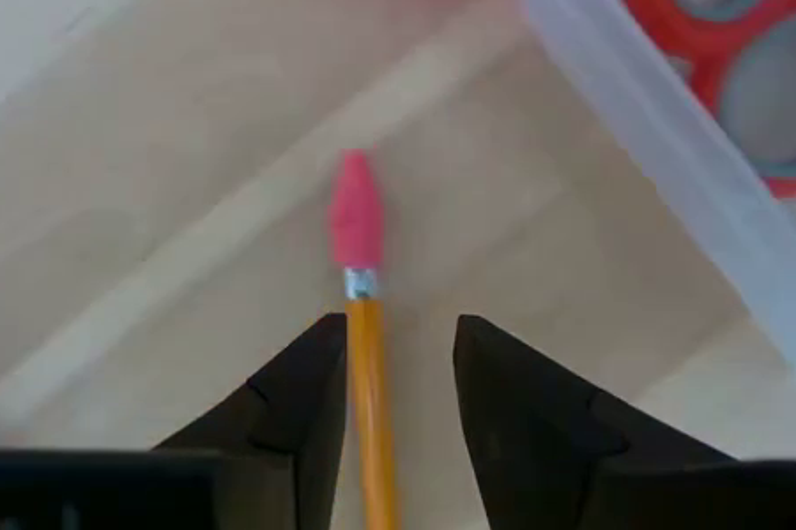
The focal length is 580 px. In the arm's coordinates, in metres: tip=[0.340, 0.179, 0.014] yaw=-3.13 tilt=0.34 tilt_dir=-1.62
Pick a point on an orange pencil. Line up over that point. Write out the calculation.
Orange pencil: at (367, 400)
Spot straight below the gripper: (392, 327)
Gap right in the picture ~ -0.006 m
Gap up in the picture ~ -0.016 m
Picture right, in the arm's axes = (cos(yaw), sin(yaw)) = (cos(-3.13), sin(-3.13)) = (-1.000, -0.012)
Picture up, in the arm's axes = (-sin(yaw), cos(yaw)) = (0.012, -1.000)
Move = gap right * picture right + gap up * picture up = -0.006 * (-1.000, -0.012) + (-0.016) * (0.012, -1.000) = (0.006, 0.016) m
Target = tip + move = (0.340, 0.179) + (0.006, 0.016) = (0.346, 0.195) m
Distance to move = sqrt(0.006**2 + 0.016**2) = 0.017 m
Lined up before the move (within 0.02 m)? 0.017 < 0.02, so yes
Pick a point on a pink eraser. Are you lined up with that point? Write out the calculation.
Pink eraser: at (358, 228)
Spot straight below the gripper: (392, 327)
Gap right in the picture ~ -0.008 m
Gap up in the picture ~ 0.022 m
Picture right, in the arm's axes = (cos(yaw), sin(yaw)) = (cos(-3.13), sin(-3.13)) = (-1.000, -0.012)
Picture up, in the arm's axes = (-sin(yaw), cos(yaw)) = (0.012, -1.000)
Move = gap right * picture right + gap up * picture up = -0.008 * (-1.000, -0.012) + 0.022 * (0.012, -1.000) = (0.008, -0.022) m
Target = tip + move = (0.340, 0.179) + (0.008, -0.022) = (0.348, 0.157) m
Distance to move = sqrt(0.008**2 + (-0.022)**2) = 0.023 m
Lined up (within 0.02 m)? 0.023 >= 0.02, so no
